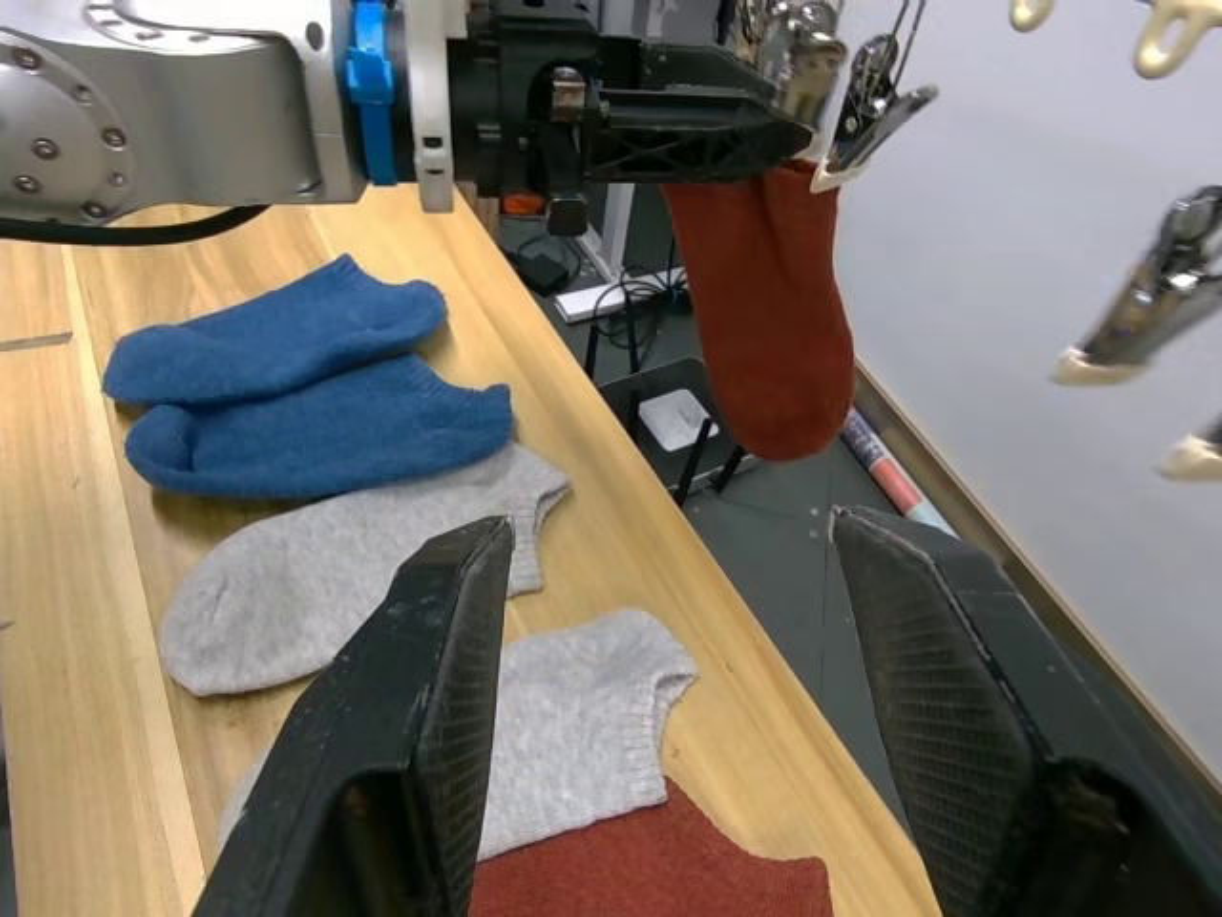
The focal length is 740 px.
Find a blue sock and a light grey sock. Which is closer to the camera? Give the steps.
Blue sock: at (337, 319), depth ≈ 43.6 cm
Light grey sock: at (587, 692), depth ≈ 30.6 cm
Comparison: 30.6 < 43.6
Closer to the camera: light grey sock
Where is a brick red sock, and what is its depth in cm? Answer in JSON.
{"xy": [757, 237], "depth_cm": 29.2}
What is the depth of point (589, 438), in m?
0.401
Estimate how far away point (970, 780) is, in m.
0.066
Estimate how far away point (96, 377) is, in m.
0.402
